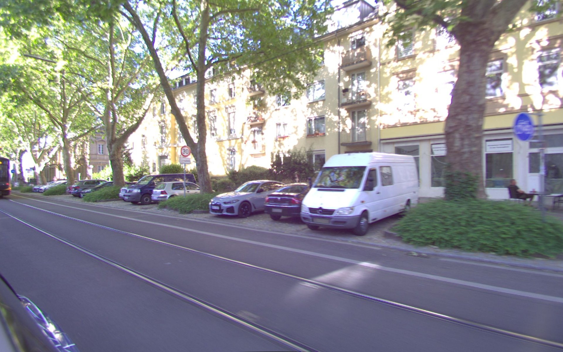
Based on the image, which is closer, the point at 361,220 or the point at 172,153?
the point at 361,220

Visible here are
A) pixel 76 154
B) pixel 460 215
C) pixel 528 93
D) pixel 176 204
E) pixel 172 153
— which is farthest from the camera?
pixel 76 154

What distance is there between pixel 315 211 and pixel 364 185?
5.31ft

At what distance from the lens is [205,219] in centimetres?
1220

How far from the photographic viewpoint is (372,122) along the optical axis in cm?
2105

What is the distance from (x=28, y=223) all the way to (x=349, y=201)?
1132cm

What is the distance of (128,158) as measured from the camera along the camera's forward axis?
40637 millimetres

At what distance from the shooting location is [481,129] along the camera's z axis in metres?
7.73

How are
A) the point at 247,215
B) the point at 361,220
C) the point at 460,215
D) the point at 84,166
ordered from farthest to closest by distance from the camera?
the point at 84,166 > the point at 247,215 > the point at 361,220 > the point at 460,215

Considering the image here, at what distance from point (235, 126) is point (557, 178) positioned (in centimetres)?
2479

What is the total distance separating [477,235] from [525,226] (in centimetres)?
88

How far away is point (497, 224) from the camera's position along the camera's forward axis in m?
6.58

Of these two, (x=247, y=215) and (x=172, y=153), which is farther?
(x=172, y=153)

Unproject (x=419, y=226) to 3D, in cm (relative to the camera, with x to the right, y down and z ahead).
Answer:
(356, 126, 731)

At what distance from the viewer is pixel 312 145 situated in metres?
24.3

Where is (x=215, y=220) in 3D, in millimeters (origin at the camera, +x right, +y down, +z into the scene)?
(-2534, 1829, 12117)

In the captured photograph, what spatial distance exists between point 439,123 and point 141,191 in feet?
62.8

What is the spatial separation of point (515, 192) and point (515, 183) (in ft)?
1.40

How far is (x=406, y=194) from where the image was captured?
1108 cm

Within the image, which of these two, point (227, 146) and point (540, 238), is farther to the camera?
point (227, 146)

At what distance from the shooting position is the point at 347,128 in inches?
876

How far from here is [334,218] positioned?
320 inches

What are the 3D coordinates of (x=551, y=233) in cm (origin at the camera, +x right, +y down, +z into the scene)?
(557, 115, 593)
